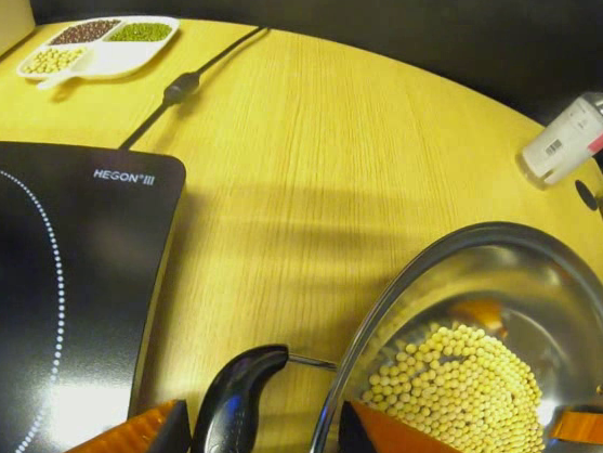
Input: Give me the depth of the yellow wooden table at x=322, y=162. [millimeters]
Output: approx. 265 millimetres
Input: i need the depth for the spot at x=231, y=210
[millimeters]
Output: approx. 224 millimetres
Input: How far is the spot at x=365, y=232 from me, looking through this camera? [millimeters]
Output: approx. 240 millimetres
Input: Ranking the spot at x=127, y=53 and the spot at x=421, y=41 by distance from the camera, which comes out farther?
Output: the spot at x=421, y=41
Input: In three-dimensional space, how far apart are the yellow wooden table at x=322, y=162 and the spot at x=421, y=41? [millimeters]
Output: approx. 277 millimetres
Input: Estimate the distance from the camera to the spot at x=421, y=345. [millimeters]
Output: approx. 191 millimetres
